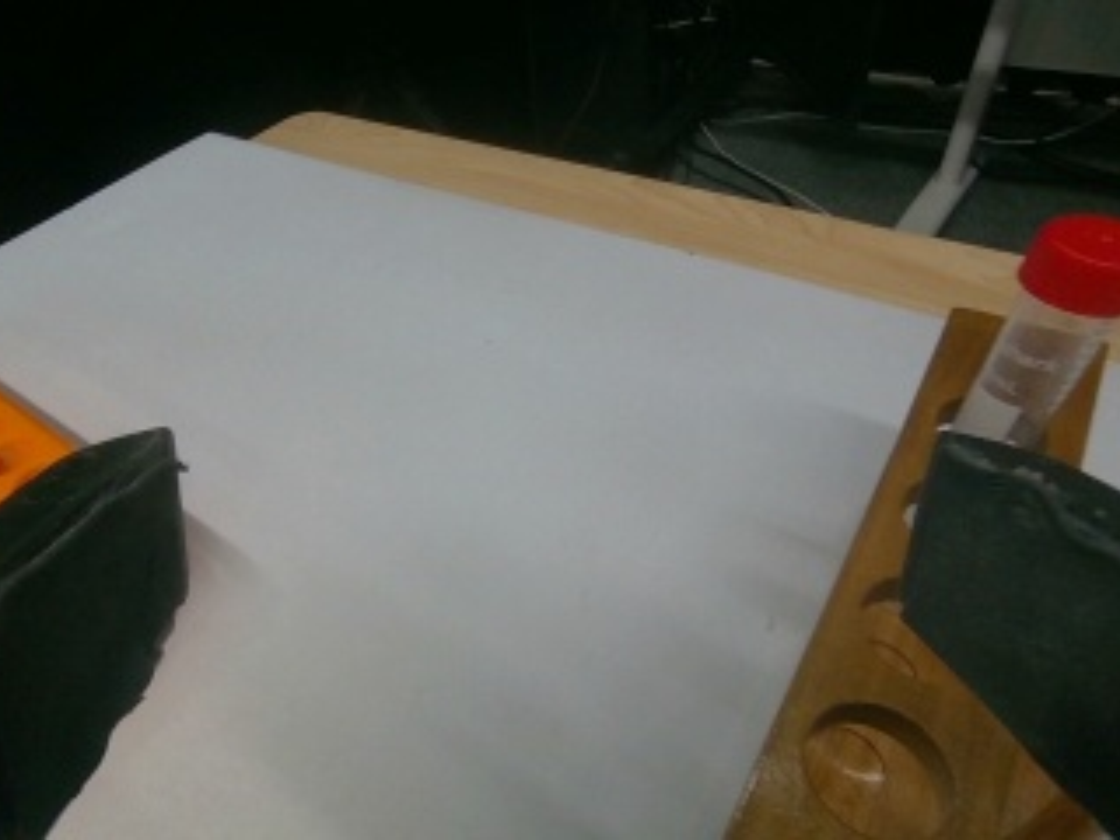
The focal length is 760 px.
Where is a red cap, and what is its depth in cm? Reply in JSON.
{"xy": [1097, 260], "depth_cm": 13.9}
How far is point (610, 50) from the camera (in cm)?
145.0
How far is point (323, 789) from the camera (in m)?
0.219
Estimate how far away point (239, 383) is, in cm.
36.1
